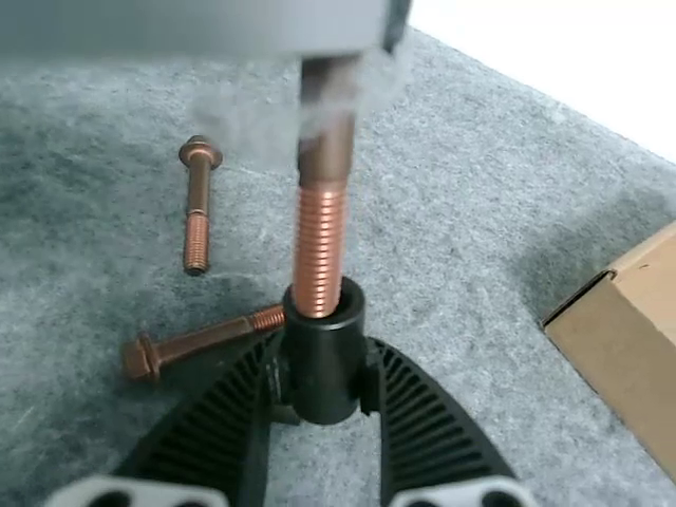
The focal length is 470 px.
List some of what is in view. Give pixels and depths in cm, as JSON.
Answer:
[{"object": "black sleeve", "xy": [322, 327], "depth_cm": 9.6}]

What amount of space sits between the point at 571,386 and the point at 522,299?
0.154 feet

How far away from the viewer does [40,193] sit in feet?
0.686

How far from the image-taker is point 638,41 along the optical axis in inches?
13.08

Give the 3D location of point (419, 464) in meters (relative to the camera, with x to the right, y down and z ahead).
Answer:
(0.012, 0.036, 0.082)

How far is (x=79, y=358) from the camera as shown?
171 mm

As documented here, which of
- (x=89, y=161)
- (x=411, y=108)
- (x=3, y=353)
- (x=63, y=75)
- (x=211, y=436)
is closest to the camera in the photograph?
(x=211, y=436)

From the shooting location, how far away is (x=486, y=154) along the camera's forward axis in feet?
1.028

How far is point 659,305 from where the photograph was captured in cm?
26.3

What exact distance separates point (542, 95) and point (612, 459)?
27.5 centimetres

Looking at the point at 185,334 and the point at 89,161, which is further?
the point at 89,161

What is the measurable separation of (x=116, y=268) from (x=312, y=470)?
0.112 metres

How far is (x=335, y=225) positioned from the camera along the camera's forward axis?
0.088 meters

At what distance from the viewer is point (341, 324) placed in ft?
0.315

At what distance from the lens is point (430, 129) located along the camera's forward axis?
12.41 inches

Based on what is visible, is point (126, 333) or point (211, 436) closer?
point (211, 436)

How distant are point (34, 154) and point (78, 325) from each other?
95mm

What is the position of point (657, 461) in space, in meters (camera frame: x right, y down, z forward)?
(0.132, 0.089, 0.204)
